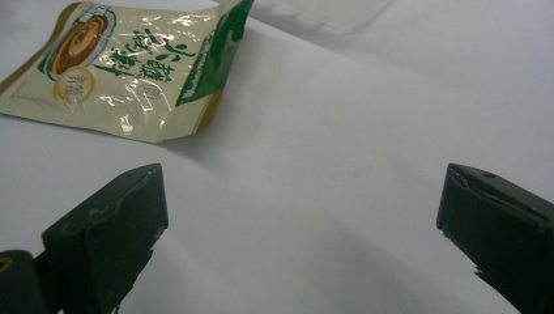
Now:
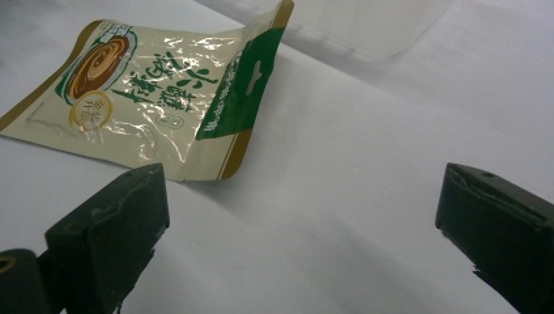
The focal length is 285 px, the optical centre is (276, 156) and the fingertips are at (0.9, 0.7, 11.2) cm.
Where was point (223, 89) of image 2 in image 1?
[200, 61]
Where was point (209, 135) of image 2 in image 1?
[187, 101]
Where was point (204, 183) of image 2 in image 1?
[181, 142]
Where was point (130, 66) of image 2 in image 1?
[110, 42]
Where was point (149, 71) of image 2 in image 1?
[129, 47]
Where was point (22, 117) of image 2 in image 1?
[7, 94]
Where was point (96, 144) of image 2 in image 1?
[80, 115]
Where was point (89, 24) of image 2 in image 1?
[68, 5]
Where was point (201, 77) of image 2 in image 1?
[179, 52]
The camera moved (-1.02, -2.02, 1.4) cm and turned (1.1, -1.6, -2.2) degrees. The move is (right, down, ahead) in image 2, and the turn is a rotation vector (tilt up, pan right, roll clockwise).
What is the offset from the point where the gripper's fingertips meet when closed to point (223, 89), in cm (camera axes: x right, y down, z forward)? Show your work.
In image 1: (200, 61)
Lens distortion: small
Corrected for the turn = (200, 61) rotated by (-1.1, 1.6, 2.2) degrees = (212, 65)
Disparity in y = 65 - 89 = -24 px
Pixels from centre = 65 - 156 = -91 px
Depth = (focal length · move down - pixels from centre · move ahead) / disparity = (285 · (-2.02) - (-91) · 1.4) / (-24) = (-575.7 - (-127.4)) / (-24) = -448.3 / (-24) = 18.7 cm
Right of the camera = (x - centre x) · depth / focal length = (223 - 276) · 18.7 / 285 = -3.5 cm
Down from the camera = (y - centre y) · depth / focal length = (89 - 156) · 18.7 / 285 = -4.4 cm
Offset = (right, down, depth) - fingertips = (-3.5, -4.4, 18.7) - (0.9, 0.7, 11.2) = (-4.4, -5.1, 7.5) cm
Between the fingers? no
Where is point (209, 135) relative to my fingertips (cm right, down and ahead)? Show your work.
In image 1: (187, 101)
Lens distortion: small
Corrected for the turn = (187, 101) rotated by (-1.1, 1.6, 2.2) degrees = (198, 104)
Disparity in y = 104 - 135 = -31 px
Pixels from centre = 104 - 156 = -52 px
Depth = (focal length · move down - pixels from centre · move ahead) / disparity = (285 · (-2.02) - (-52) · 1.4) / (-31) = (-575.7 - (-72.8)) / (-31) = -502.9 / (-31) = 16.2 cm
Right of the camera = (x - centre x) · depth / focal length = (209 - 276) · 16.2 / 285 = -3.8 cm
Down from the camera = (y - centre y) · depth / focal length = (135 - 156) · 16.2 / 285 = -1.2 cm
Offset = (right, down, depth) - fingertips = (-3.8, -1.2, 16.2) - (0.9, 0.7, 11.2) = (-4.7, -1.9, 5.0) cm
Between the fingers? no
